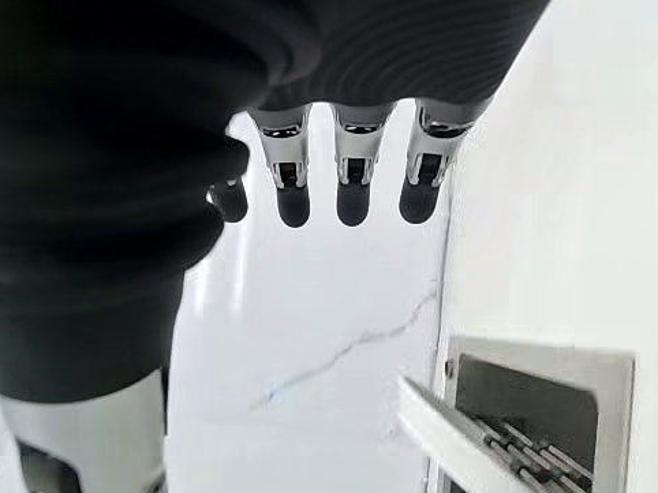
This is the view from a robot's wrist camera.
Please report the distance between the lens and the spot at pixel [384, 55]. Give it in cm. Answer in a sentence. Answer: The spot at pixel [384, 55] lies at roughly 7.6 centimetres from the camera.
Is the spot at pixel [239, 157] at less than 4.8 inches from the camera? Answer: Yes
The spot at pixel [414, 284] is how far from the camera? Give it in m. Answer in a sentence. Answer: The z-distance from the camera to the spot at pixel [414, 284] is 0.664 metres.
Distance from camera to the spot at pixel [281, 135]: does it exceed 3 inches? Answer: Yes
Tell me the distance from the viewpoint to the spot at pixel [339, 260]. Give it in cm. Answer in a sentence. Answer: The estimated depth of the spot at pixel [339, 260] from the camera is 67.9 centimetres.
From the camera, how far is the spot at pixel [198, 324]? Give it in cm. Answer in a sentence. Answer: The depth of the spot at pixel [198, 324] is 67.7 centimetres.
